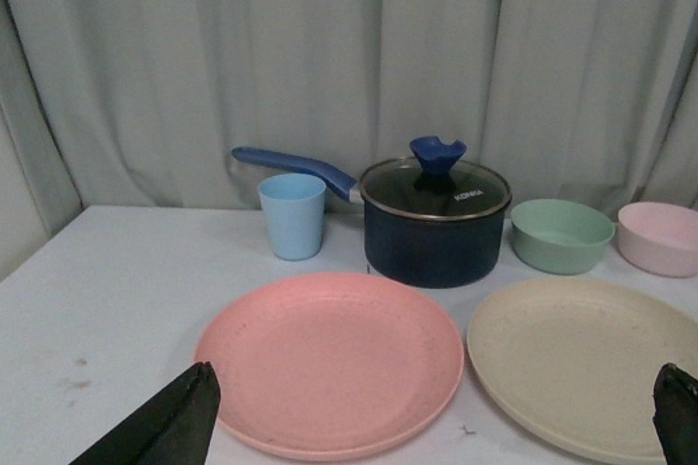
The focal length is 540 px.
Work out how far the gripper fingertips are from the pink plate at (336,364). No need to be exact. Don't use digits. Thirty-eight centimetres
